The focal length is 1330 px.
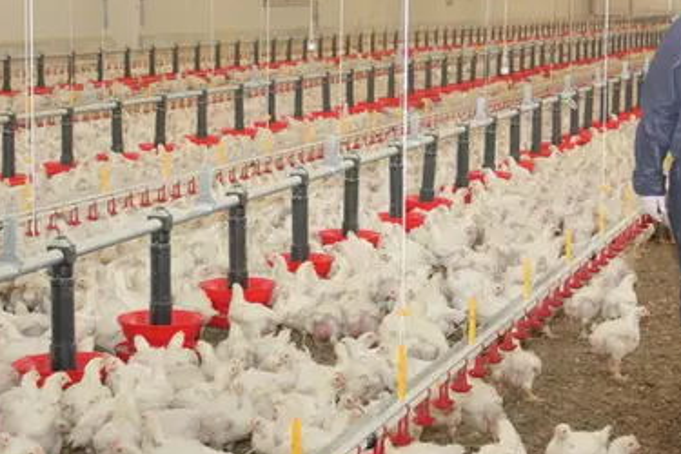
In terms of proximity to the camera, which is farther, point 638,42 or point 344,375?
point 638,42

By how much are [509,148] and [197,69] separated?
7.86m

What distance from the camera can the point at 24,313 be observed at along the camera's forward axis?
700cm

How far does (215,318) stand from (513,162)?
17.3 feet

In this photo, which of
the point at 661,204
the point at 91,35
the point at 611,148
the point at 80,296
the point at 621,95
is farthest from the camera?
the point at 91,35

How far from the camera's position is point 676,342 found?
684cm

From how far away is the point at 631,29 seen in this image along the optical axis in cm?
3770

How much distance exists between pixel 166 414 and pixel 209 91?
412 inches

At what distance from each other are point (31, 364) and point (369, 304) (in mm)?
1864

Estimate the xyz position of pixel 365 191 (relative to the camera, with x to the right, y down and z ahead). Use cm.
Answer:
(20, -28, 1035)

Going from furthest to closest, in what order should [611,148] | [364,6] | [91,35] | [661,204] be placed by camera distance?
[364,6], [91,35], [611,148], [661,204]

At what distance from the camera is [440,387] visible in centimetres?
573

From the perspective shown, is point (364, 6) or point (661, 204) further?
point (364, 6)

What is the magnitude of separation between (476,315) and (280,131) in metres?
7.78

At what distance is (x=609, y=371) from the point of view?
6310 millimetres

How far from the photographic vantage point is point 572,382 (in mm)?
6157

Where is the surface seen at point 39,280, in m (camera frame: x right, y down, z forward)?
(-1.66, 0.29, 7.56)

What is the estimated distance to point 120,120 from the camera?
41.9ft

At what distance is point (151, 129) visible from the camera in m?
14.2

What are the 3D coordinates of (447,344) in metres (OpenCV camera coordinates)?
(0.50, 0.55, 6.22)

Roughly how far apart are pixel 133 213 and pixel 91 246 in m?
3.04

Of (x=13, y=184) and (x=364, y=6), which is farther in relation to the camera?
(x=364, y=6)

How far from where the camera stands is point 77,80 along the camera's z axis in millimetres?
19172
